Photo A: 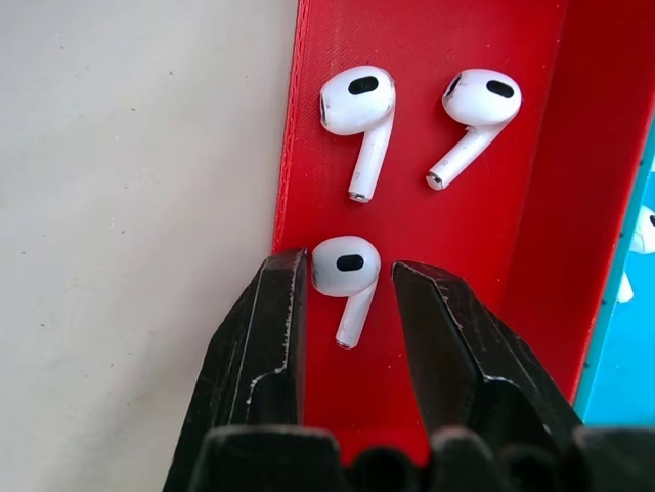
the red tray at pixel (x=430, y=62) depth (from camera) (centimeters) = 10.3
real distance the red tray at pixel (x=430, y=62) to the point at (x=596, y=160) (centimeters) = 4.6
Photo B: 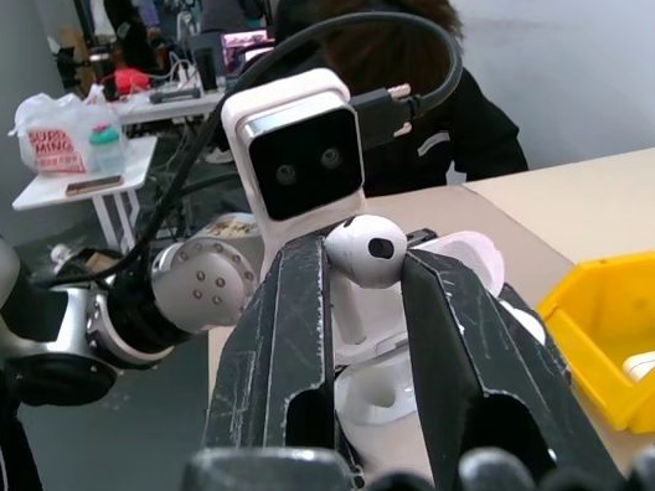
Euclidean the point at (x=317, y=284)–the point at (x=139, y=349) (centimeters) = 27.3
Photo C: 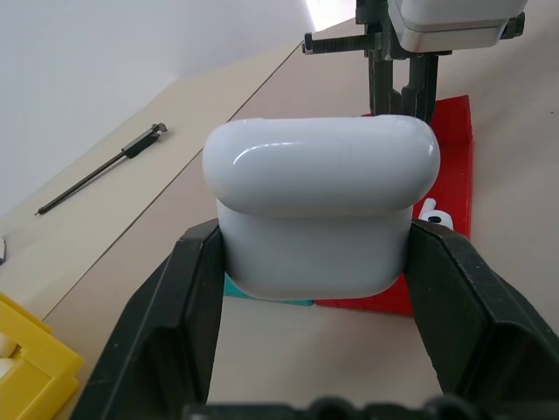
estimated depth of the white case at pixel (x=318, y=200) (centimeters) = 7.5
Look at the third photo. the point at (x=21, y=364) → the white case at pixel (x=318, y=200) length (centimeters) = 18.8
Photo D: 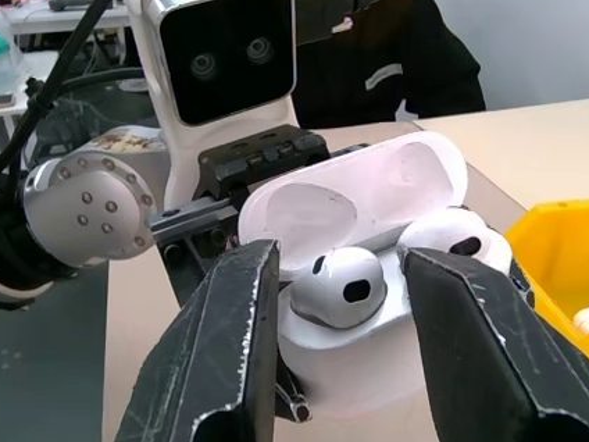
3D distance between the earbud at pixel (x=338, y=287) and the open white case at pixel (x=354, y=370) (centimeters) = 1.8
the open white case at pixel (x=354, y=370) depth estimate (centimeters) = 11.0
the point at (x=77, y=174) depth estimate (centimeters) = 25.3
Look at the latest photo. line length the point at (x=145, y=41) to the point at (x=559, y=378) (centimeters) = 14.4
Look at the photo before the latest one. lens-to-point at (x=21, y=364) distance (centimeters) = 17.3
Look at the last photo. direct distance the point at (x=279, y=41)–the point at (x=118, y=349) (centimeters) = 28.2
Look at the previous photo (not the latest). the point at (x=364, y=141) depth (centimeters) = 7.3
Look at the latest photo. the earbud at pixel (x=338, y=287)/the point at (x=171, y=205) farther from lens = point at (x=171, y=205)
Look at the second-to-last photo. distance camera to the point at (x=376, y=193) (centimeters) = 7.4
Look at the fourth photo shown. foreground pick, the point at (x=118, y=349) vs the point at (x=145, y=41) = point at (x=145, y=41)
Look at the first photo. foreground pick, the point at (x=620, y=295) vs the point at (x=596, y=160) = point at (x=596, y=160)
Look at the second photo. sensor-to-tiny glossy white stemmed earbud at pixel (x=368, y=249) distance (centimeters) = 9.7
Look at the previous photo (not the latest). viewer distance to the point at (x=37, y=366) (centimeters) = 17.3
